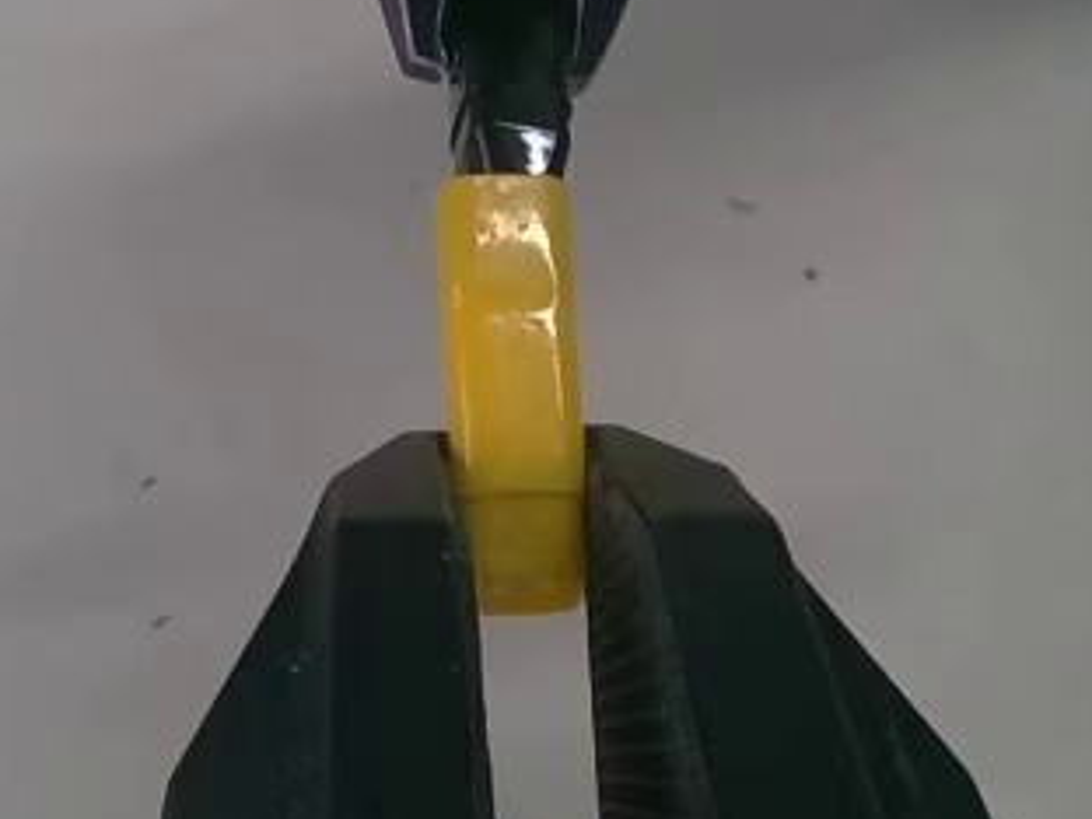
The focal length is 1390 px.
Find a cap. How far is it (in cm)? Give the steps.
Pixel: (516, 358)
Edge pixels: (501, 177), (524, 614)
Size in the image = √((524 - 501)² + (614 - 177)²) = 438 px
Real size ≈ 3.4 cm
Distance = focal length × real size / size in the image = 1390 × 3.4 / 438 = 10.8 cm
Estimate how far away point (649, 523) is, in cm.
7.9
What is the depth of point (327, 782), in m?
0.064
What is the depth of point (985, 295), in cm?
22.1
